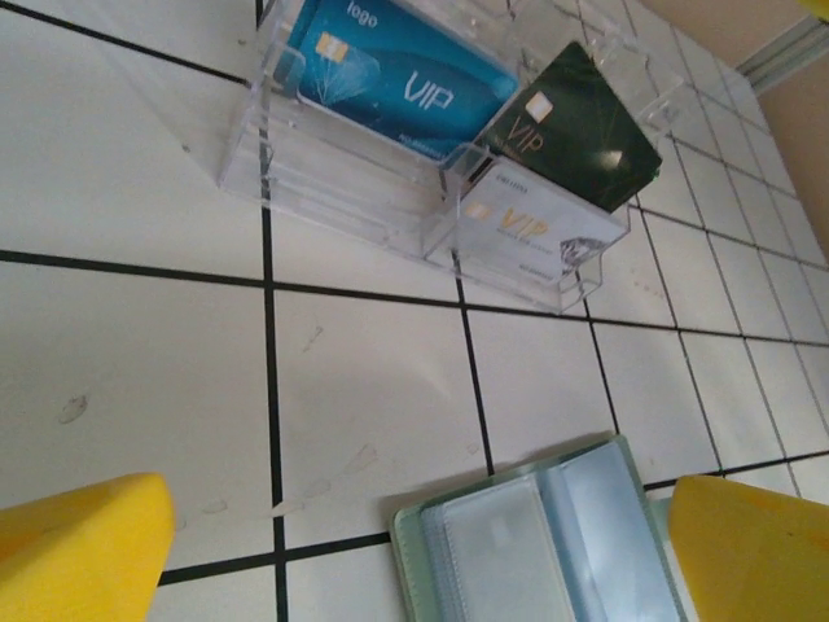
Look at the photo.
> The white card at (531, 227) left or right of gripper?
1. left 2. right
2. right
> Is the holder at (544, 544) beyond a 120 mm straight-line reach from the fingertips of the gripper?
1. Yes 2. No
1. Yes
> Which side of the black card at (575, 125) are the gripper jaws on in the image, right or left?
1. right 2. left
2. left
> As the image shows it, is the white card at (531, 227) left or right of the blue card at (402, 64)?
1. right 2. left
1. right
> Assuming the holder at (544, 544) stays put, should the white card at (531, 227) be carried down or up in the picture to reach it?
1. up 2. down
2. down
> Vertically in the image, from the black card at (575, 125) to the white card at (531, 227): up or down?
1. up 2. down
2. down
> In the camera image, is the white card at (531, 227) up or down from the blue card at (402, 64)?
1. down 2. up
1. down
